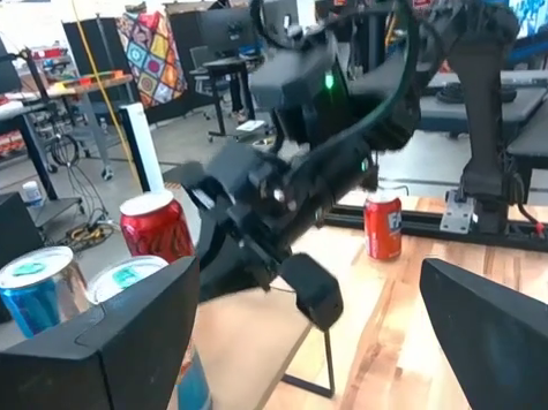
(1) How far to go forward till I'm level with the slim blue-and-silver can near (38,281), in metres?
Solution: 0.123 m
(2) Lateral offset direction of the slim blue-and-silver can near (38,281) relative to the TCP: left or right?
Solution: left
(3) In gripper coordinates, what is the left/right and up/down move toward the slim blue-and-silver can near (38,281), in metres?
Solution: 0.173 m to the left; 0.078 m down
